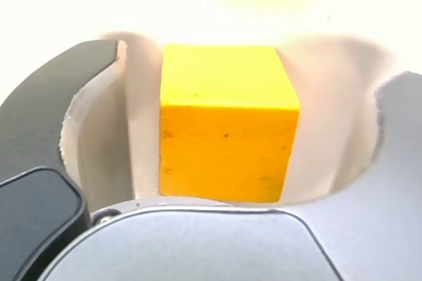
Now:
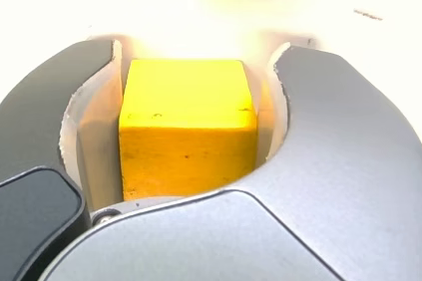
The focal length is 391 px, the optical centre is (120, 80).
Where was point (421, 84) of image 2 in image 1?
out of view
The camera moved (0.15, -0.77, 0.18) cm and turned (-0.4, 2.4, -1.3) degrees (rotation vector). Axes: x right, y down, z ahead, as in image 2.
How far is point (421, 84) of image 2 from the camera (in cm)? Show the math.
Same point in image 1: out of view, so can't triangulate
Depth by eye ≈ 13.6 cm
